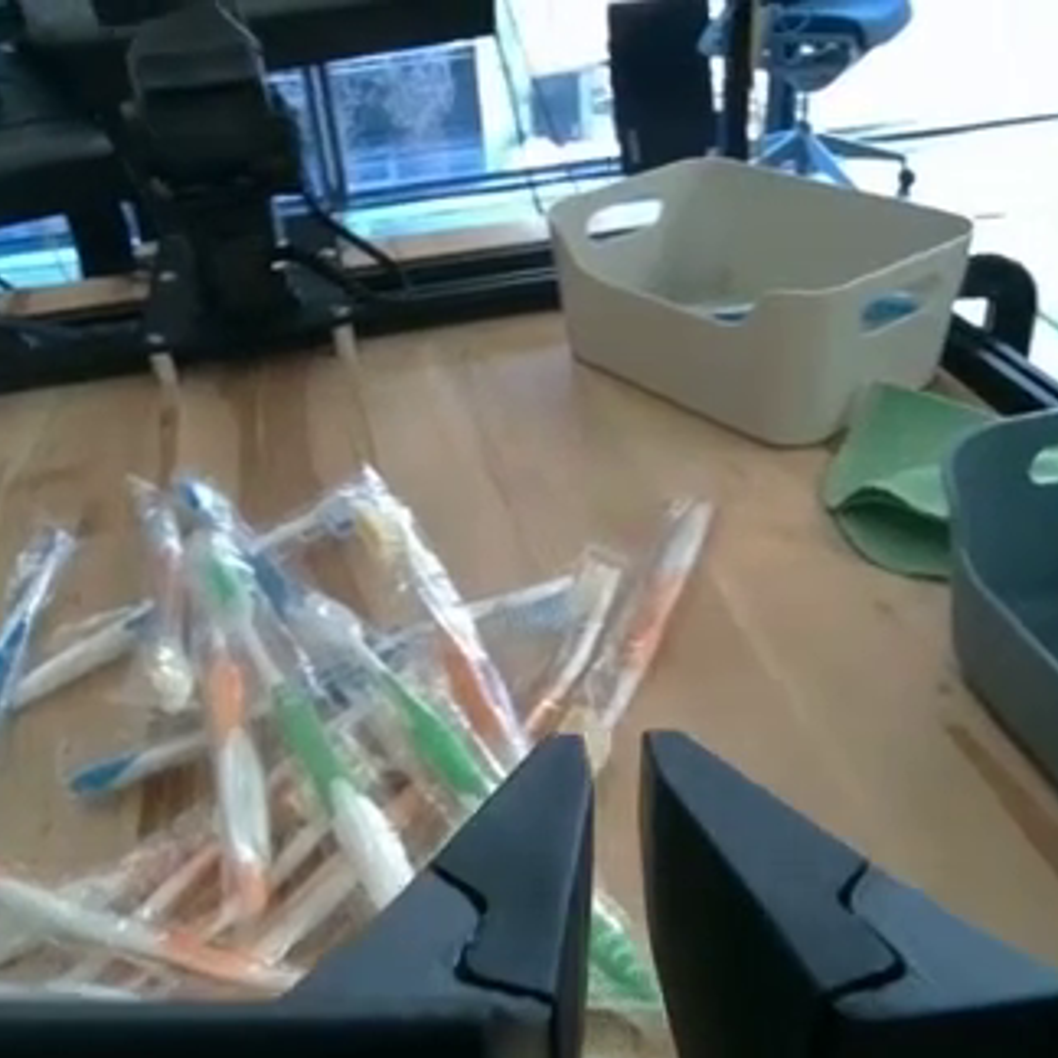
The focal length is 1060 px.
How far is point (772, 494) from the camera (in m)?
0.480
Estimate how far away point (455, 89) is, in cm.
351.7
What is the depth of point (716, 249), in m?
0.640
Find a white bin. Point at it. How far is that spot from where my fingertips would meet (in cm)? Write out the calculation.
Where the fingertips would meet: at (628, 770), depth: about 10.9 cm
White bin: at (801, 324), depth: about 46.6 cm
Ahead = object depth - fingertip depth = 46.6 - 10.9 = 35.7 cm
Right of the fingertips: about 11.1 cm
Down from the fingertips: about -13.5 cm
Straight-line distance = sqrt(ahead^2 + right^2 + down^2) = sqrt(35.7^2 + 11.1^2 + (-13.5)^2) = 39.7 cm
